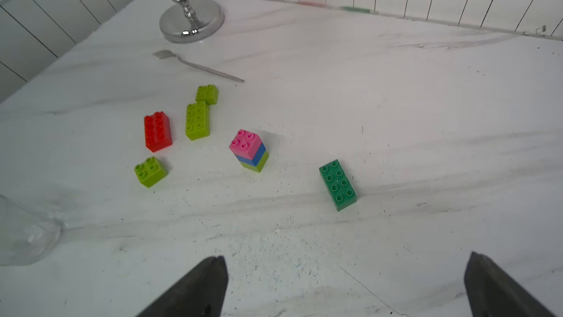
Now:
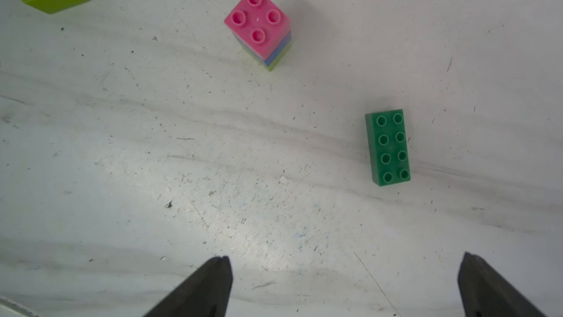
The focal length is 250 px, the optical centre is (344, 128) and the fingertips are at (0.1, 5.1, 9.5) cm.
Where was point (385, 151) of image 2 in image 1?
[332, 183]
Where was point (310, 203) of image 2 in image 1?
[298, 240]
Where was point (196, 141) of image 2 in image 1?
[222, 224]
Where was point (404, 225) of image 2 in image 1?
[371, 234]
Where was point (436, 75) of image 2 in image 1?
[356, 137]
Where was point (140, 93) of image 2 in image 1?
[191, 209]
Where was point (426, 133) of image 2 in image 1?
[363, 170]
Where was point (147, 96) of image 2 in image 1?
[194, 209]
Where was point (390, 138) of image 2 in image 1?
[333, 175]
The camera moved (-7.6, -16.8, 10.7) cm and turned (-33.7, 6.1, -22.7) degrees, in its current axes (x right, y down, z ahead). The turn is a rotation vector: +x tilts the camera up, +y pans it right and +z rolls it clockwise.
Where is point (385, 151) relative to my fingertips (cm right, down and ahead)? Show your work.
Match in image 1: (332, 183)
Lens distortion: small
Without the rotation = (332, 183) rotated by (33.7, -6.1, 22.7) degrees = (313, 19)
Disparity in y = 19 - 151 = -132 px
Pixels from centre = 19 - 128 = -109 px
Depth = (focal length * move down - pixels from centre * move ahead) / disparity = (250 * (-16.8) - (-109) * 10.7) / (-132) = (-4200 - (-1166.3)) / (-132) = -3033.7 / (-132) = 23.0 cm
Right of the camera = (x - centre x) * depth / focal length = (385 - 344) * 23.0 / 250 = 3.8 cm
Down from the camera = (y - centre y) * depth / focal length = (151 - 128) * 23.0 / 250 = 2.1 cm
From the fingertips = (right, down, depth) - fingertips = (3.8, 2.1, 23.0) - (0.1, 5.1, 9.5) = (3.7, -3.0, 13.5) cm
Between the fingers? no
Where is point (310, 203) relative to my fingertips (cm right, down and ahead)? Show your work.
Match in image 1: (298, 240)
Lens distortion: small
Without the rotation = (298, 240) rotated by (33.7, -6.1, 22.7) degrees = (263, 59)
Disparity in y = 59 - 203 = -144 px
Pixels from centre = 59 - 128 = -69 px
Depth = (focal length * move down - pixels from centre * move ahead) / disparity = (250 * (-16.8) - (-69) * 10.7) / (-144) = (-4200 - (-738.3)) / (-144) = -3461.7 / (-144) = 24.0 cm
Right of the camera ≈ -3.3 cm
Down from the camera ≈ 6.8 cm
From the fingertips = (right, down, depth) - fingertips = (-3.3, 6.8, 24.0) - (0.1, 5.1, 9.5) = (-3.4, 1.7, 14.5) cm
Between the fingers? no
